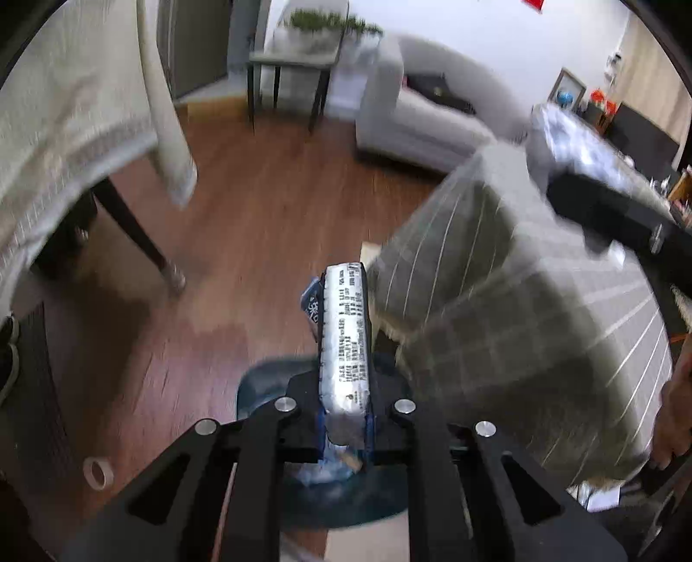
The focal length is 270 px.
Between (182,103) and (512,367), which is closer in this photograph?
(512,367)

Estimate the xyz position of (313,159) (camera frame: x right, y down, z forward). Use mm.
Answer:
(-135, -567, 1083)

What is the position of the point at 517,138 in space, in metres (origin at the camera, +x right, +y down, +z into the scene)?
(0.739, -0.631, 0.817)

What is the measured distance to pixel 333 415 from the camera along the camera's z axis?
0.279ft

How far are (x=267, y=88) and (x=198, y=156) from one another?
74.9 centimetres

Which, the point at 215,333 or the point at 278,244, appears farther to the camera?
the point at 278,244

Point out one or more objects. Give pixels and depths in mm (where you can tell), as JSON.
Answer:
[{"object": "silver foil wrapper", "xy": [345, 342], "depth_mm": 96}, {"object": "tape roll", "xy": [98, 474]}, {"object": "dark teal trash bin", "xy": [260, 381], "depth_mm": 305}, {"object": "grey checked tablecloth", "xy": [519, 303], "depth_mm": 158}]

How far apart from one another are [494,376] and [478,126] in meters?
1.19

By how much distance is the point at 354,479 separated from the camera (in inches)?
17.96

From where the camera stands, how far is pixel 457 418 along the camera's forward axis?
22.9 centimetres

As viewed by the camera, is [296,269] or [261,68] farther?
[261,68]

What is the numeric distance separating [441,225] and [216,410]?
56.1cm

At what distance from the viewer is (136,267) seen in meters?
0.62

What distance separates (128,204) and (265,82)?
44.87 inches

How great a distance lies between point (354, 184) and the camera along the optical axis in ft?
3.35

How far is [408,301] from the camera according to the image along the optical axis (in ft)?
1.10

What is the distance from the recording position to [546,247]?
0.16 meters

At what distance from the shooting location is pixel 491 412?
0.19m
